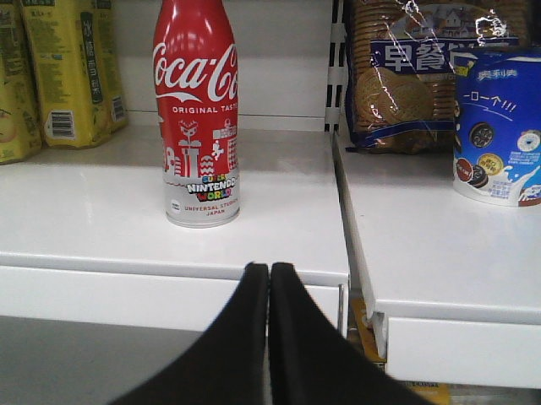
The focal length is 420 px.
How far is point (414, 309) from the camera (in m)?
0.199
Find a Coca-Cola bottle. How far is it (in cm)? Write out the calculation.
Location: (196, 71)
Edges: (159, 114), (237, 112)
Size in pixels = sqrt((237 - 159)^2 + (114 - 112)^2) = 78 px
Real size ≈ 4.8 cm
Distance = focal length * real size / size in pixels = 420 * 4.8 / 78 = 25.8 cm
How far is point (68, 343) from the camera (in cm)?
60.1
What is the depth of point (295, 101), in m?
0.536
